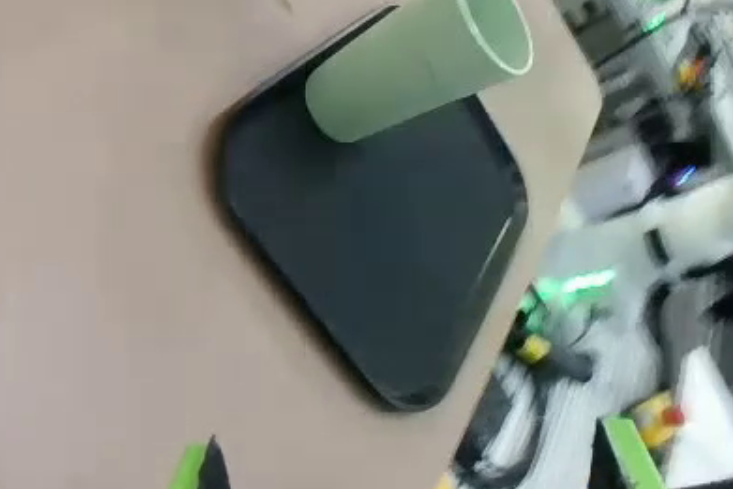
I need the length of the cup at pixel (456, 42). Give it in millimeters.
approximately 169 millimeters
